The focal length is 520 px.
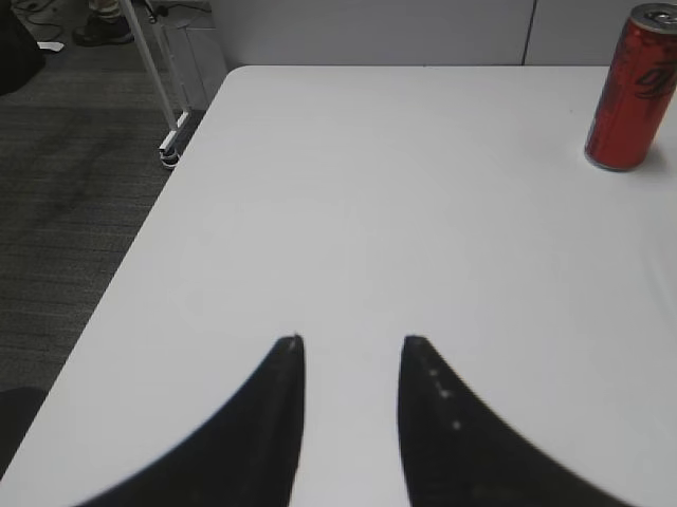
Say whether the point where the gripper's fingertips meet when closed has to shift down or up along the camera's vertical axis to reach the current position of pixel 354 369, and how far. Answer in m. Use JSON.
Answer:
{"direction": "down", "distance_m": 0.064}

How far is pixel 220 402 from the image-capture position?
0.372m

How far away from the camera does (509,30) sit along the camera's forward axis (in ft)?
2.087

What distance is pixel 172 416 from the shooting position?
0.368 meters

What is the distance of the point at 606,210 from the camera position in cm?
47.9

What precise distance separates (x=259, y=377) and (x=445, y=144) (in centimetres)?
50.2

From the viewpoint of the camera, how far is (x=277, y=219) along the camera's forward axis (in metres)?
0.504

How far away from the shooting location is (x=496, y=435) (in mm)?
78

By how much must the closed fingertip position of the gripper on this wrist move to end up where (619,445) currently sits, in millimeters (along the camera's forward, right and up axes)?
(214, 175, -99)

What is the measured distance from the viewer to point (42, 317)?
1.333 metres

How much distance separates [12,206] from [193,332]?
1.539m

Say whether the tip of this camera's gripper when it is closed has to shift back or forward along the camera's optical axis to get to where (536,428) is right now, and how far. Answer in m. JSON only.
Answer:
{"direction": "forward", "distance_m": 0.226}

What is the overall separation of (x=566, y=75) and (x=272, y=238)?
42.0 centimetres

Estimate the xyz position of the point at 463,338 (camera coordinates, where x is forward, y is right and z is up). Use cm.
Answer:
(39.7, 9.3, -7.6)

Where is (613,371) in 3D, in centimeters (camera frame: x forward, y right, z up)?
(37.0, 19.2, -9.4)

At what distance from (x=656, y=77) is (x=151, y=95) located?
6.401 ft

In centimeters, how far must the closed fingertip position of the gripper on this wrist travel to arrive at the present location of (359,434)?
25.1

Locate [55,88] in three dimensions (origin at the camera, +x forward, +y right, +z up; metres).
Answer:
(2.136, -1.166, 0.616)

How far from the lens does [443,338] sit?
39.8 centimetres

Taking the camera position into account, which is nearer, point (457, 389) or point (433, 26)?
point (457, 389)

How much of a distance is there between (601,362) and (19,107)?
90.70 inches

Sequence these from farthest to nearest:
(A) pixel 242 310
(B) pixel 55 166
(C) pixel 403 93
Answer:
(B) pixel 55 166
(C) pixel 403 93
(A) pixel 242 310

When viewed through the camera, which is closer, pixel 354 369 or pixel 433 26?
pixel 354 369

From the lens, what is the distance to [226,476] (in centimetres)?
6.7

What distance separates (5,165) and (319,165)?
5.531ft

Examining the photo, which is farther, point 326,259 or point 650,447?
point 326,259

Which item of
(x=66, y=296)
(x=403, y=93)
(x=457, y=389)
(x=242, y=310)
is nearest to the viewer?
(x=457, y=389)
